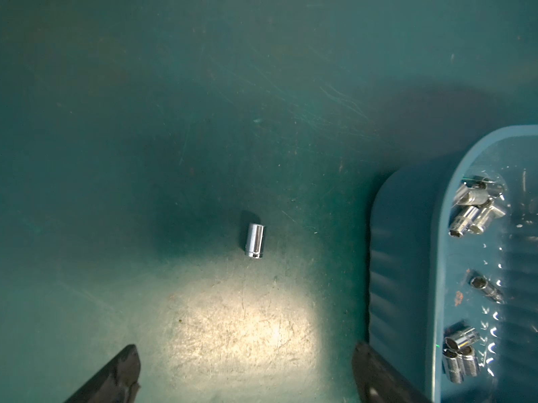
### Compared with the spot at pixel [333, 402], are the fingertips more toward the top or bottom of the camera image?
top

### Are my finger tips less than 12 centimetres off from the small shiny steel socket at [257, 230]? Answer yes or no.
yes

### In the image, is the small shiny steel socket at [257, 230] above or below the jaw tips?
above

